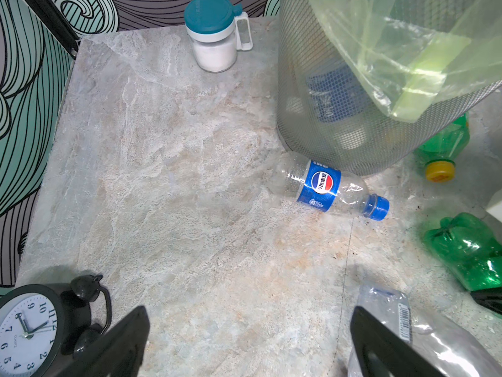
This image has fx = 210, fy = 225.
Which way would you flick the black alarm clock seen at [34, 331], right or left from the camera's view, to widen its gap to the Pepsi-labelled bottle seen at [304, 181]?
left
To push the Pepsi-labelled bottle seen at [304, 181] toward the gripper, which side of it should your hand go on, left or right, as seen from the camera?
right
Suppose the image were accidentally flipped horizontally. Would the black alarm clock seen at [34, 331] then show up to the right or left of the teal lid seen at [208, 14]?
right
